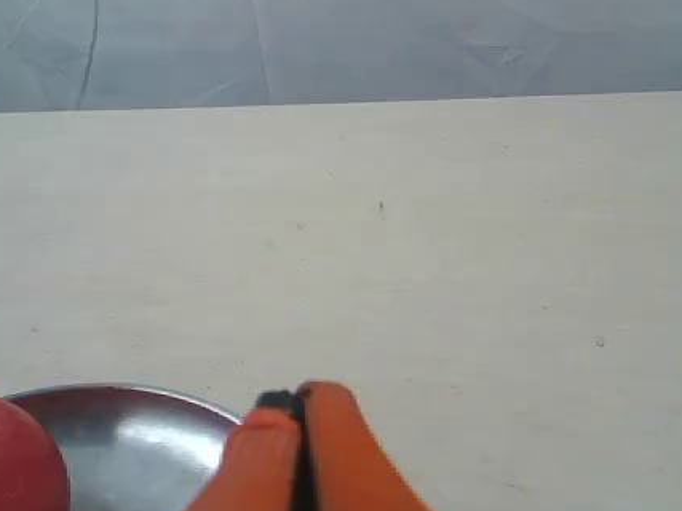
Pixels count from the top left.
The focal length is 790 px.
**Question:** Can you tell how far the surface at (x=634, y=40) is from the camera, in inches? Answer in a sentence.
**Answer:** The camera sees the surface at (x=634, y=40) at a depth of 29.5 inches.

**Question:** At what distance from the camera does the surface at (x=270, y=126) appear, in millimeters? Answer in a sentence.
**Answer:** Looking through the camera, the surface at (x=270, y=126) is about 692 millimeters away.

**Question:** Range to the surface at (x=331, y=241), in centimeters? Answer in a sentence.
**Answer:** Measured from the camera, the surface at (x=331, y=241) is 52.2 centimeters away.

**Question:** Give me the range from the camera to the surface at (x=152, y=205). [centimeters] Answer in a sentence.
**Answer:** The distance from the camera to the surface at (x=152, y=205) is 58.8 centimeters.

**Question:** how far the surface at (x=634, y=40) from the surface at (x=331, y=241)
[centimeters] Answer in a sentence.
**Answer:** The 3D distance between the surface at (x=634, y=40) and the surface at (x=331, y=241) comes to 40.8 centimeters.

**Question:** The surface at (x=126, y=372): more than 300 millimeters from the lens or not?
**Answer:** Yes.

